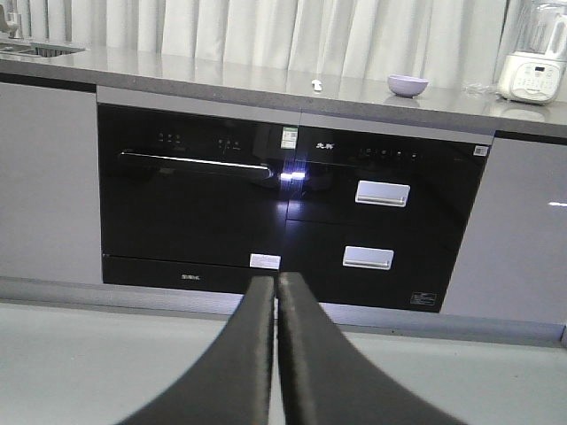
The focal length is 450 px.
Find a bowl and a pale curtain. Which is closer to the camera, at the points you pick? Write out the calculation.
Bowl: pixel (408, 84), depth ≈ 140.4 cm
Pale curtain: pixel (265, 27), depth ≈ 178.8 cm
Depths: 140.4 < 178.8
Answer: bowl
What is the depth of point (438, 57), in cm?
184.6
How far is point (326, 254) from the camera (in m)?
1.482
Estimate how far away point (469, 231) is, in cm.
145.0
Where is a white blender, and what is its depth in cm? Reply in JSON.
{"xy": [532, 61], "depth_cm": 160.4}
